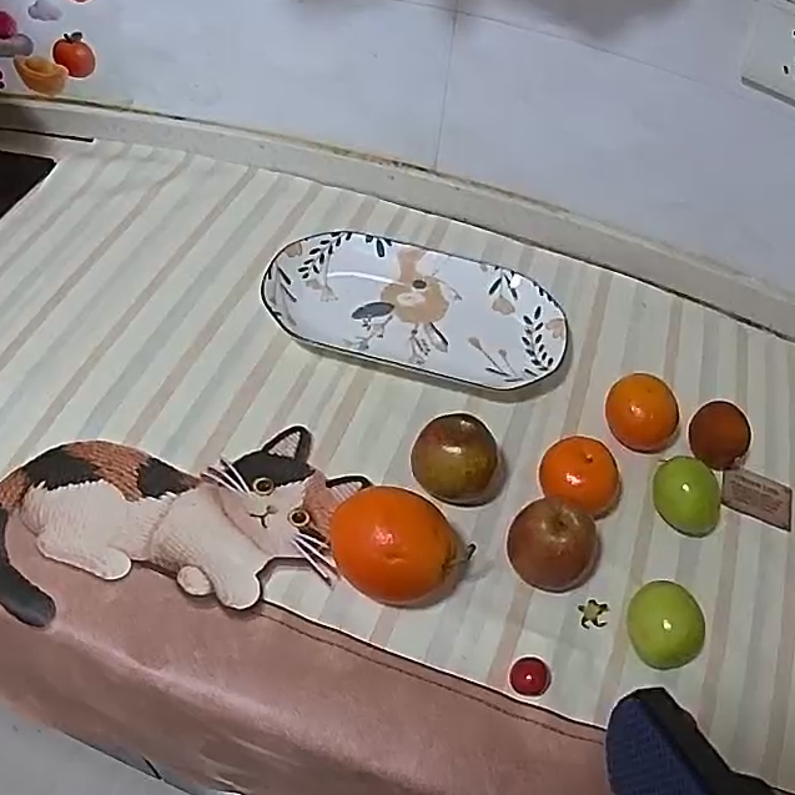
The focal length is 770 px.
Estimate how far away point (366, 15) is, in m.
0.613
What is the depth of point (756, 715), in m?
0.450
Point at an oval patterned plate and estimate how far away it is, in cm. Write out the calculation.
Location: (433, 312)
Edges: (265, 272), (565, 346)
Apparent span = sqrt((565 - 265)^2 + (346 - 272)^2) = 309 px
Physical span: about 27.0 cm
Distance = focal length * physical span / apparent span = 770 * 27.0 / 309 = 67.3 cm
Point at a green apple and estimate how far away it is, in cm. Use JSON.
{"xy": [662, 617], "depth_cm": 45.8}
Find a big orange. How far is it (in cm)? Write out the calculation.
Location: (392, 538)
Edges: (346, 498), (437, 589)
Apparent span = sqrt((437 - 346)^2 + (589 - 498)^2) = 129 px
Physical span: about 8.2 cm
Distance = focal length * physical span / apparent span = 770 * 8.2 / 129 = 48.9 cm
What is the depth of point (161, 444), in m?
0.585
